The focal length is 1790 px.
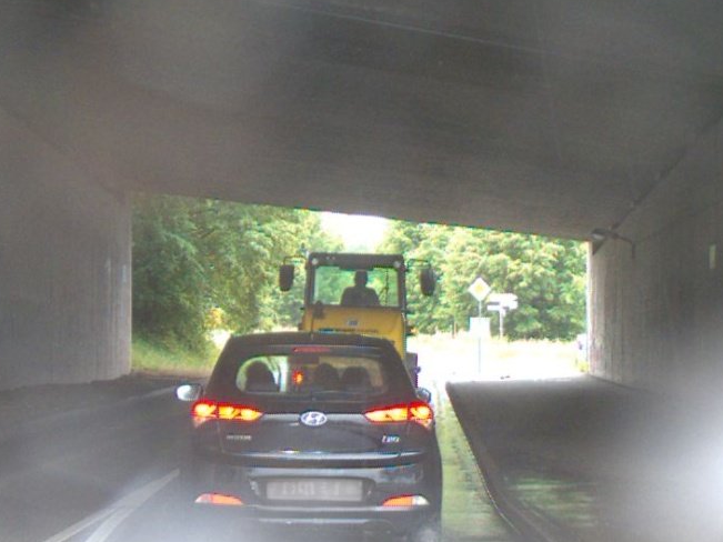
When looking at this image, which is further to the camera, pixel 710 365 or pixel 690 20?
pixel 710 365

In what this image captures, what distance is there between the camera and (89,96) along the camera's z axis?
1436 inches

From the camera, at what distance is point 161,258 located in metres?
58.9

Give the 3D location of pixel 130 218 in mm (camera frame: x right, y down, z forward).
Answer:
(-6582, -1422, 50994)

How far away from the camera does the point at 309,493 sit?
1097 cm

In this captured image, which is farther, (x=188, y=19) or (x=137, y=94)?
(x=137, y=94)

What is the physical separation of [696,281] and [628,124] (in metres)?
3.52

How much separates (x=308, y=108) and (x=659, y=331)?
36.5 feet

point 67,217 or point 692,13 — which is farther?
point 67,217

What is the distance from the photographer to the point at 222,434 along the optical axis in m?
11.1

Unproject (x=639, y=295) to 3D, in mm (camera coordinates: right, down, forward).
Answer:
(7271, 633, 47148)

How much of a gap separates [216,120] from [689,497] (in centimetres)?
2532

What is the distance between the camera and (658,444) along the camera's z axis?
72.1 ft

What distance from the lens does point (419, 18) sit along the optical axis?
28.7 m

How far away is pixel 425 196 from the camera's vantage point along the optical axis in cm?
5021

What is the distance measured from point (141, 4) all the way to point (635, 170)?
17449mm

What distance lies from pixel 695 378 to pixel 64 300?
14.6m

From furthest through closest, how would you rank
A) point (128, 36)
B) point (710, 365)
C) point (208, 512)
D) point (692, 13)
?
1. point (710, 365)
2. point (128, 36)
3. point (692, 13)
4. point (208, 512)

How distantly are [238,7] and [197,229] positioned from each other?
27586 millimetres

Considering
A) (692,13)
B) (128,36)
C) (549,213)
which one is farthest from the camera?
(549,213)

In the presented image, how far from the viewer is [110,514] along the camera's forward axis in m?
14.4

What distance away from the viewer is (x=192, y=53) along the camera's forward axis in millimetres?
32243

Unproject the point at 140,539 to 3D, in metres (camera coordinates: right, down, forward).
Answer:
(-1.59, 1.84, 12.86)
